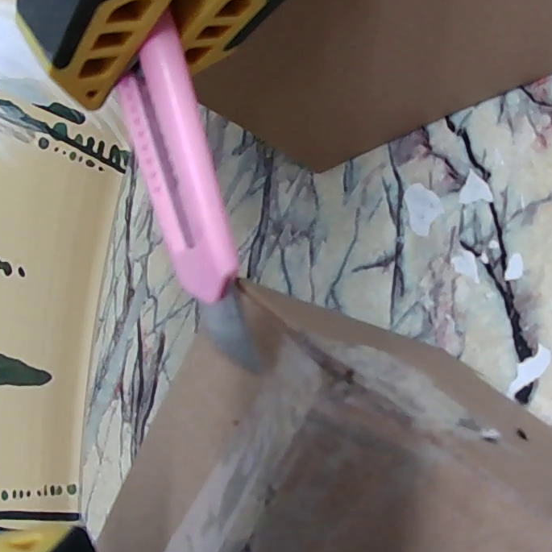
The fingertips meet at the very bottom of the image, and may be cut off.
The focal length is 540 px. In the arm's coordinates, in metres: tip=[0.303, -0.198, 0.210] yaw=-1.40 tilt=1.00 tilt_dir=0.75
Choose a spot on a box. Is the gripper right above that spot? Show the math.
Box: pixel (395, 525)
Where the gripper would land: (379, 530)
Error right in the picture ≈ 0.004 m
Error up in the picture ≈ 0.001 m
Picture right, in the arm's axes = (cos(yaw), sin(yaw)) = (cos(-1.40), sin(-1.40)) = (0.170, -0.985)
Picture up, in the arm's axes = (-sin(yaw), cos(yaw)) = (0.985, 0.170)
Move = error right × picture right + error up × picture up = 0.004 × (0.170, -0.985) + 0.001 × (0.985, 0.170) = (0.002, -0.004) m
New position = tip + move = (0.303, -0.198) + (0.002, -0.004) = (0.305, -0.202) m
Distance to move = √(0.002² + (-0.004)²) = 0.004 m
Lined up (within 0.02 m)? 0.004 < 0.02, so yes
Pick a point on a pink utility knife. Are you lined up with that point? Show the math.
Pink utility knife: pixel (155, 92)
Where the gripper would land: (379, 530)
Error right in the picture ≈ -0.035 m
Error up in the picture ≈ 0.109 m
Picture right, in the arm's axes = (cos(yaw), sin(yaw)) = (cos(-1.40), sin(-1.40)) = (0.170, -0.985)
Picture up, in the arm's axes = (-sin(yaw), cos(yaw)) = (0.985, 0.170)
Move = error right × picture right + error up × picture up = -0.035 × (0.170, -0.985) + 0.109 × (0.985, 0.170) = (0.101, 0.053) m
New position = tip + move = (0.303, -0.198) + (0.101, 0.053) = (0.404, -0.145) m
Distance to move = √(0.101² + 0.053²) = 0.114 m
Lined up (within 0.02 m)? 0.114 ≥ 0.02, so no
